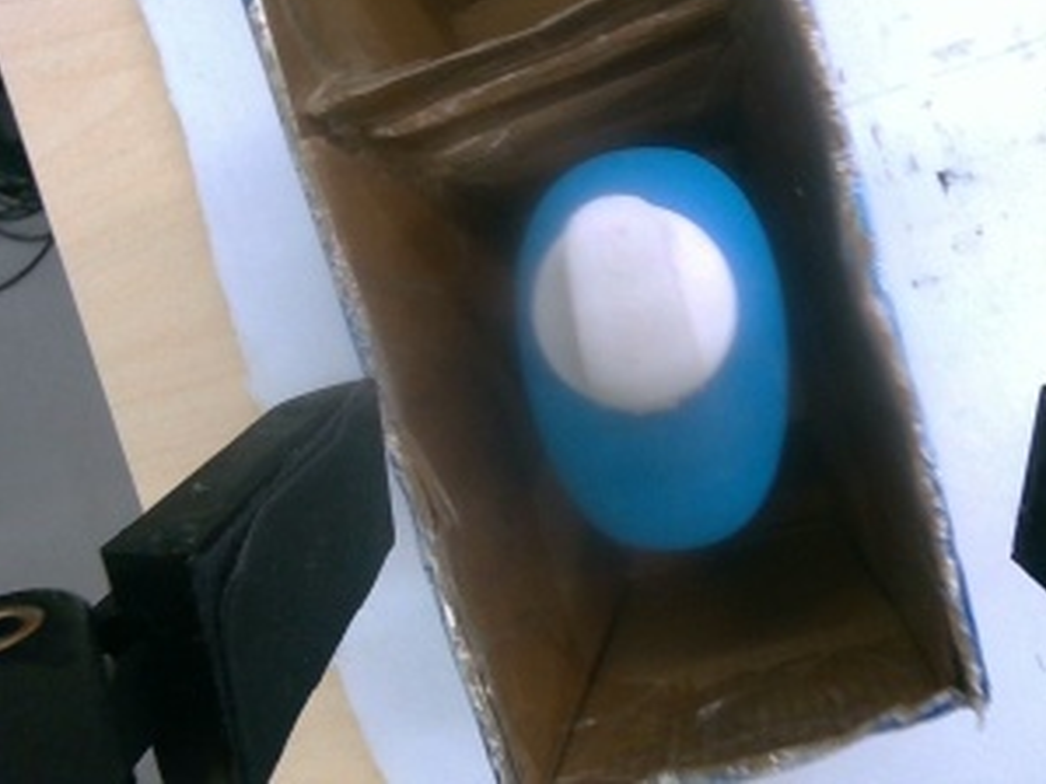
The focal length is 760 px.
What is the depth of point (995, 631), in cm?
30.3
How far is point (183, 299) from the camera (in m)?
0.354
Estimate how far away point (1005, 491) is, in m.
0.301
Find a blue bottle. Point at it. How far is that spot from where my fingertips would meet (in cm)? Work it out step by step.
Where the fingertips would meet: pixel (692, 415), depth ≈ 11.4 cm
Blue bottle: pixel (655, 344), depth ≈ 11.7 cm
Forward = object depth - fingertip depth = 11.7 - 11.4 = 0.3 cm
Right of the fingertips ≈ -0.5 cm
Down from the fingertips ≈ -1.1 cm
Straight-line distance = √(forward² + right² + down²) = √(0.3² + (-0.5)² + (-1.1)²) = 1.2 cm
